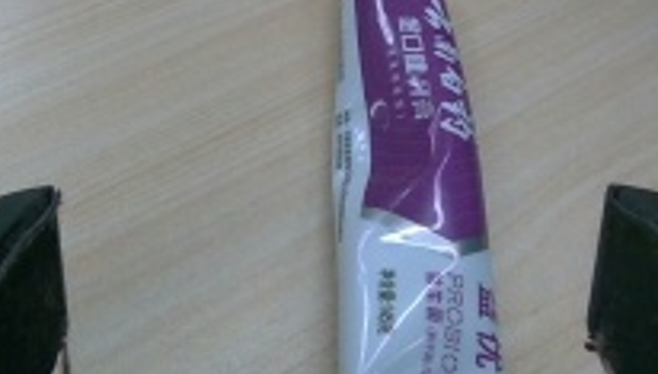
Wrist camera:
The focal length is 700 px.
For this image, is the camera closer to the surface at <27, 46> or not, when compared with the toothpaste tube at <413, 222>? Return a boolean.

False

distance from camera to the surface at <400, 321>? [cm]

14.2

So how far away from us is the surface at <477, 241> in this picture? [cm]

15.7

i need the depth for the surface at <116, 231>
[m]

0.176

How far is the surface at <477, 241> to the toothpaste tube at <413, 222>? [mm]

15

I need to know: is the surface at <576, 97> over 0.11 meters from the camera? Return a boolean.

True

